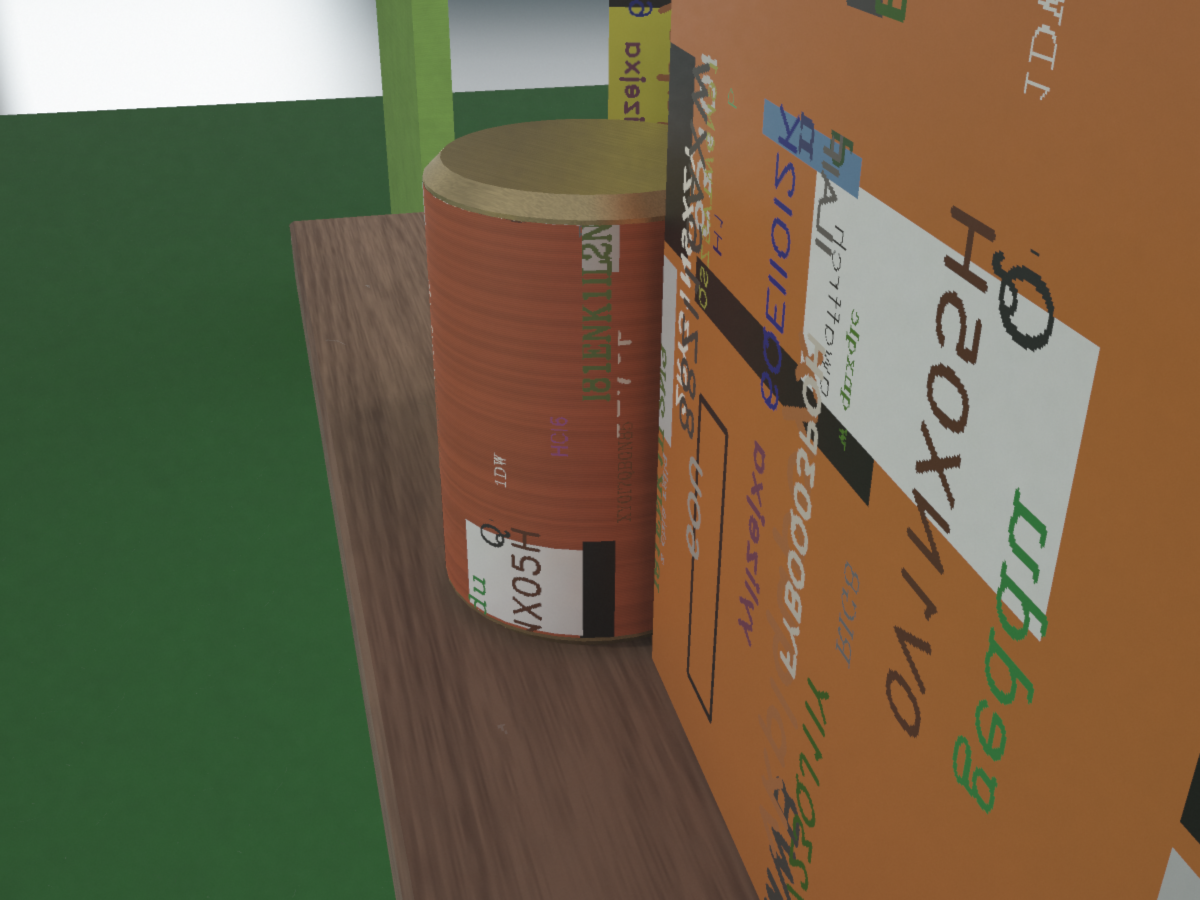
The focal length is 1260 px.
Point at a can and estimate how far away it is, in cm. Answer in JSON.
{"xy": [550, 371], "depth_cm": 26.6}
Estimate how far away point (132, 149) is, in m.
3.828
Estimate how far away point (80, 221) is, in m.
3.190
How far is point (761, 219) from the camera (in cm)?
19.5
